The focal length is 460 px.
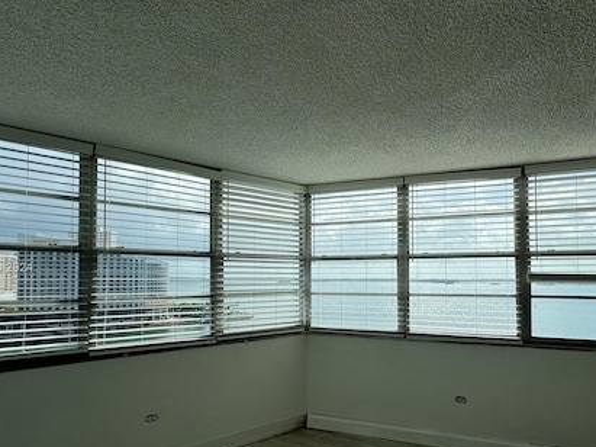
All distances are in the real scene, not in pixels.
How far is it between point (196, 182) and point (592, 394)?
381cm

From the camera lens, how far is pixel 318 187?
16.7 ft

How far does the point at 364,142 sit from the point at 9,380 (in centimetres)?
290

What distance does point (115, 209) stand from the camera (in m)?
3.69

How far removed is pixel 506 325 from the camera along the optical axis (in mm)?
4044

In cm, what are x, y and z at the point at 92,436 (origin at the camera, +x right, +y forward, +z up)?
(-149, 327, -154)

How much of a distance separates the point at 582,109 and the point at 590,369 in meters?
2.18

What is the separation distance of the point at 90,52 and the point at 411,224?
326 cm

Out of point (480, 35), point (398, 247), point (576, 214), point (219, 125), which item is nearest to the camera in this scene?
point (480, 35)

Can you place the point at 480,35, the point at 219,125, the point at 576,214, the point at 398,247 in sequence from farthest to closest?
1. the point at 398,247
2. the point at 576,214
3. the point at 219,125
4. the point at 480,35

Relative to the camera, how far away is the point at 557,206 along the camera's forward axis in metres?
3.98

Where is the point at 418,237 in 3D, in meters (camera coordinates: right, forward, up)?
(1.19, 4.54, -0.15)

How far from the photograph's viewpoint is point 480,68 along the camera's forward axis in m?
2.25

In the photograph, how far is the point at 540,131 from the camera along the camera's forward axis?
3.16m

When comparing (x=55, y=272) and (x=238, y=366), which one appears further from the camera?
(x=238, y=366)

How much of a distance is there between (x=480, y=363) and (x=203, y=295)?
2.58 m

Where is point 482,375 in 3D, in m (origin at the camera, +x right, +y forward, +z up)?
(1.66, 4.01, -1.37)

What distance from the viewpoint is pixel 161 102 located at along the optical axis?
2.73 metres

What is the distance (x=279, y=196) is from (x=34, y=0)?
3.32m

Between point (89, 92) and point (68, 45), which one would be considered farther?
point (89, 92)

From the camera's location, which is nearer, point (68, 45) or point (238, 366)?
point (68, 45)

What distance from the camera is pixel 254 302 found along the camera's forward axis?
4.61 metres

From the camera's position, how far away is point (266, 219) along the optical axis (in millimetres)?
4788
